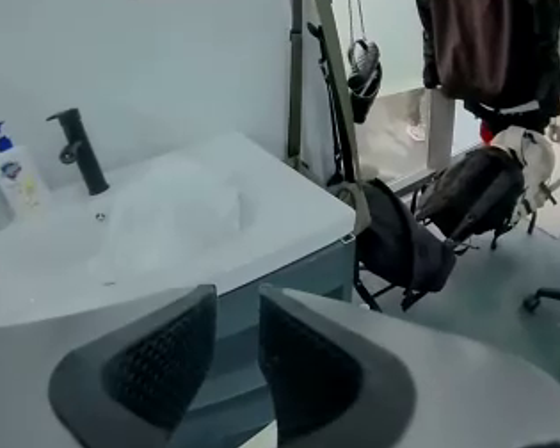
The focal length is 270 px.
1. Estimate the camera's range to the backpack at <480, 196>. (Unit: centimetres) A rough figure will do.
approx. 100 centimetres
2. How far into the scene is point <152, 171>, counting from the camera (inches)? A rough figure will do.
approx. 19 inches
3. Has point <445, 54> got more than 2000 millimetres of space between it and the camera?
no
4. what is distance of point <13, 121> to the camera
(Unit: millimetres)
approx. 388 millimetres
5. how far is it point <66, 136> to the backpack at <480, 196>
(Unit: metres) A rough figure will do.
approx. 1.37 metres
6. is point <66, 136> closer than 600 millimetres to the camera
yes
